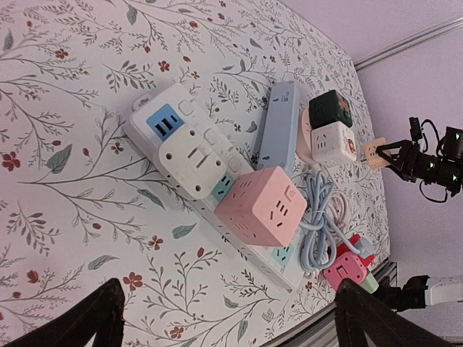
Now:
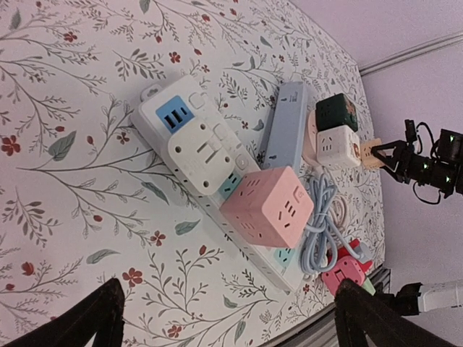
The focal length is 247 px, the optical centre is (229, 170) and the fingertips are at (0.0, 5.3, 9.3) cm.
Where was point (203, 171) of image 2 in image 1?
[195, 176]
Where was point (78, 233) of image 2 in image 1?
[78, 241]
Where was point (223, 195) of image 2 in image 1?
[217, 198]
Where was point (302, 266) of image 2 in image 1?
[301, 264]
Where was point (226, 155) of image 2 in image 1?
[217, 159]
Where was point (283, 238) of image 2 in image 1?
[276, 237]
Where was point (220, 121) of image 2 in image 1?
[210, 125]
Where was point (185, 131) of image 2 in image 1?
[175, 139]
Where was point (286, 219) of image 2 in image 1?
[278, 218]
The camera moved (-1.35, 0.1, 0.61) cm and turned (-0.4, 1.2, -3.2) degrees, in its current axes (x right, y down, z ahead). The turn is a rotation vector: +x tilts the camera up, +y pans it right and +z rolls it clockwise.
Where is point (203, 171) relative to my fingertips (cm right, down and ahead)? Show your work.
In image 1: (195, 176)
Lens distortion: small
Corrected for the turn = (195, 176) rotated by (0.4, -1.2, 3.2) degrees = (189, 172)
Shift in x = 189 - 203 = -14 px
Pixels from centre = 189 - 229 = -40 px
Depth = (focal length * move right - pixels from centre * move ahead) / shift = (247 * (-1.35) - (-40) * 0.61) / (-14) = (-333.45 - (-24.4)) / (-14) = -309.05 / (-14) = 22.1 cm
Right of the camera = (x - centre x) * depth / focal length = (203 - 229) * 22.1 / 247 = -2.3 cm
Down from the camera = (y - centre y) * depth / focal length = (171 - 170) * 22.1 / 247 = 0.1 cm
From the fingertips = (right, down, depth) - fingertips = (-2.3, 0.1, 22.1) - (0.0, 5.3, 9.3) = (-2.3, -5.2, 12.8) cm
Between the fingers? no
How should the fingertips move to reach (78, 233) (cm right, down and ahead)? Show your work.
In image 1: (78, 241)
Lens distortion: too large to triangulate
Estimated depth ~ 18.2 cm
Right of the camera ~ -13.1 cm
Down from the camera ~ 5.5 cm
From the fingertips = (right, down, depth) - fingertips = (-13.1, 5.5, 18.2) - (0.0, 5.3, 9.3) = (-13.1, 0.2, 8.9) cm
Between the fingers? no
